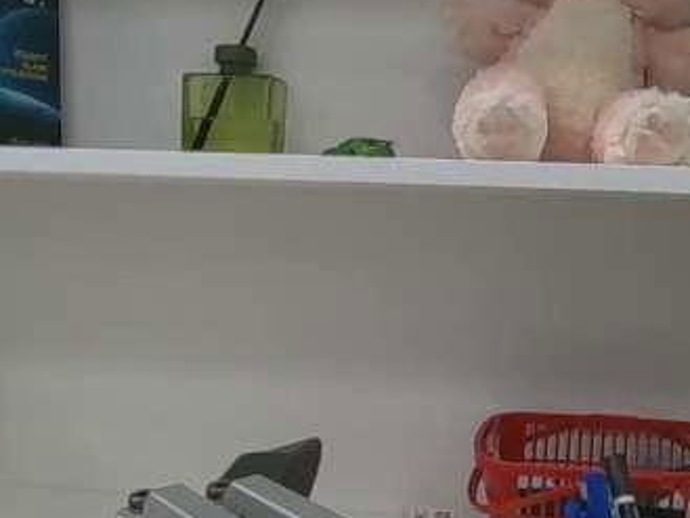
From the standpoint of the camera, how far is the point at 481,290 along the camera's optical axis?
806mm

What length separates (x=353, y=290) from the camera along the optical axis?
0.838 meters

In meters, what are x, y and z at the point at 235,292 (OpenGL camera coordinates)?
(-0.108, -0.034, -0.869)

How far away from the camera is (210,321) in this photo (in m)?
0.878

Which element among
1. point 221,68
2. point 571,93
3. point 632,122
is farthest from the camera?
point 221,68

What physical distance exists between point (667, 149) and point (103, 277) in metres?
0.593

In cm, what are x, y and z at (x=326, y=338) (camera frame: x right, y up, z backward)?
(-1.7, -8.1, -84.8)

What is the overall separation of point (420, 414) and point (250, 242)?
0.244 metres

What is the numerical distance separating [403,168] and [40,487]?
586 millimetres

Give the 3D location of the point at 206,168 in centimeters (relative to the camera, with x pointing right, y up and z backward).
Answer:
(-9.7, 6.5, -61.9)

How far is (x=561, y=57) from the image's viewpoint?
656 mm

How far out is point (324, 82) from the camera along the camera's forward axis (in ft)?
2.749

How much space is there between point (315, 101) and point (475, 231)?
0.206 m

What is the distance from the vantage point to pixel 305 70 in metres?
0.842

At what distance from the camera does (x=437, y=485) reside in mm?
825

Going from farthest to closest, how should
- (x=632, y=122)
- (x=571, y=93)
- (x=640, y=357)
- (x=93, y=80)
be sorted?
1. (x=93, y=80)
2. (x=640, y=357)
3. (x=571, y=93)
4. (x=632, y=122)

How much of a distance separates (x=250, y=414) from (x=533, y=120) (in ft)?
1.471

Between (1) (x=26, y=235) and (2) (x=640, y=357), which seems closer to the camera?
(2) (x=640, y=357)

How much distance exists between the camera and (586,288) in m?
0.781

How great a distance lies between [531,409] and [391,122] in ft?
1.037

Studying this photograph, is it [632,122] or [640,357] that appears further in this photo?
[640,357]

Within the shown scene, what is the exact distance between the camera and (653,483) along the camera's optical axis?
23.14 inches

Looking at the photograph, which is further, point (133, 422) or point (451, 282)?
point (133, 422)
